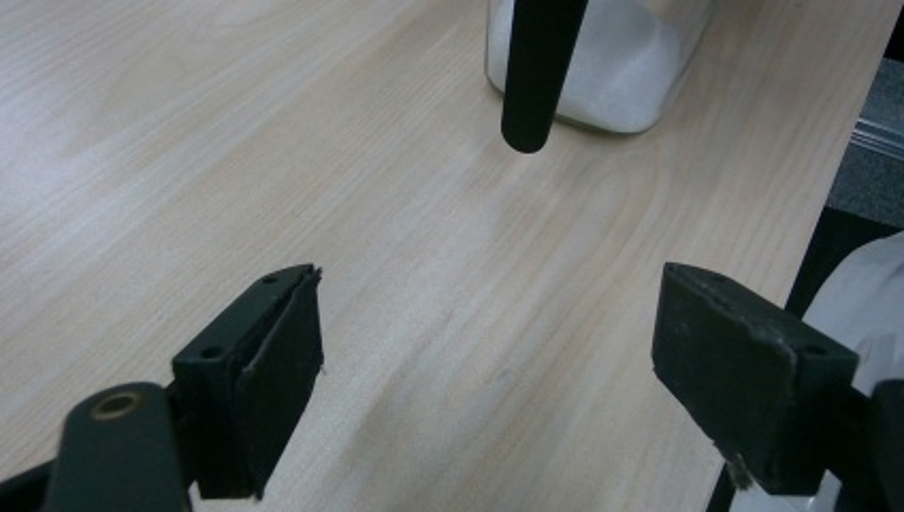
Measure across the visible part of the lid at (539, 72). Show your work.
Actual size ~ 1.6 cm
Edges: (508, 63), (563, 79)
Size in pixels = sqrt((563 - 508)**2 + (79 - 63)**2) = 57 px
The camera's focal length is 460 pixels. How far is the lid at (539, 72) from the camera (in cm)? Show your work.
Distance = focal length * actual size / size in pixels = 460 * 1.6 / 57 = 12.9 cm
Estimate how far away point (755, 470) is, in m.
0.072
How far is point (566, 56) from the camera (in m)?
0.122
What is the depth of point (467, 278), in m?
0.148
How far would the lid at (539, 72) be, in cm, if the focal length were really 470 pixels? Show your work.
Distance = focal length * actual size / size in pixels = 470 * 1.6 / 57 = 13.2 cm
